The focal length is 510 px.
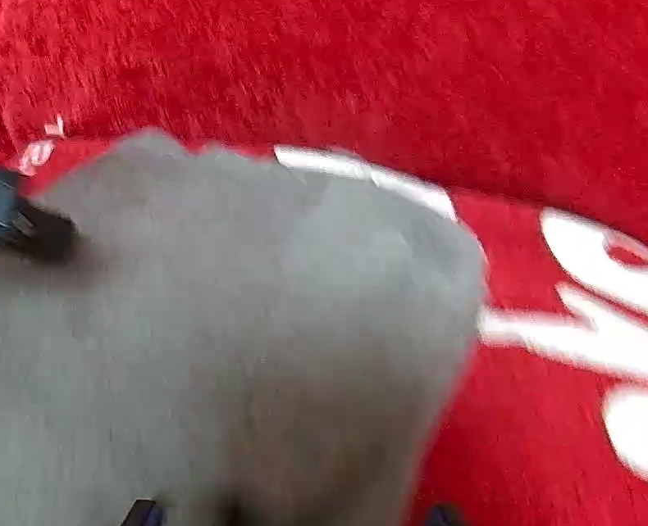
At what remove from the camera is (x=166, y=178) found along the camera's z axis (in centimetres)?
25.8

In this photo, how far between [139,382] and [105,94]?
0.930ft

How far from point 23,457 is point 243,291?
0.090 meters

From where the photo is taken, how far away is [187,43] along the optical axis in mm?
300

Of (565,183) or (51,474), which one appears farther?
(565,183)

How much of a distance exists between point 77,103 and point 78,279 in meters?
0.252

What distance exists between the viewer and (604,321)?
246mm

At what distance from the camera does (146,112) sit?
34.4 centimetres

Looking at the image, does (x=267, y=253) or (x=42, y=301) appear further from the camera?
(x=267, y=253)

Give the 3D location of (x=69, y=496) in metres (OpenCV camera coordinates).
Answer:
(-0.067, 0.058, 0.110)

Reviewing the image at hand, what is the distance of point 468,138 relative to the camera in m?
0.291

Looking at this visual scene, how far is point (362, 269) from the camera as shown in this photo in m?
0.190

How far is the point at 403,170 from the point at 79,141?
0.845 feet

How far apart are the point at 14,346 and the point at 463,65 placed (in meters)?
0.258

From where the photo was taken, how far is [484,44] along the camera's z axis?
25.5 cm

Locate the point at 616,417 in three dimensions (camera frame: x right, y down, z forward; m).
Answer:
(0.133, 0.061, 0.193)

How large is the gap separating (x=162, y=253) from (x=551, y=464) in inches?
6.76

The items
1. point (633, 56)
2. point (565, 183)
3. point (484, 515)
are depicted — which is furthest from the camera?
point (565, 183)

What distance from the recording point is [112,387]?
0.443 ft

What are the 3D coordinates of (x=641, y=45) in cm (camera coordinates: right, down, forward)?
(17.3, -13.3, 22.3)

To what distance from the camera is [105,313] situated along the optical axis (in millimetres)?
158

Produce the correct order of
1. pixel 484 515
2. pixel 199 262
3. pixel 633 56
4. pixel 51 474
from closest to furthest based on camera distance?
pixel 51 474, pixel 484 515, pixel 199 262, pixel 633 56

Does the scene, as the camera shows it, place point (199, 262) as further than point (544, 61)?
No
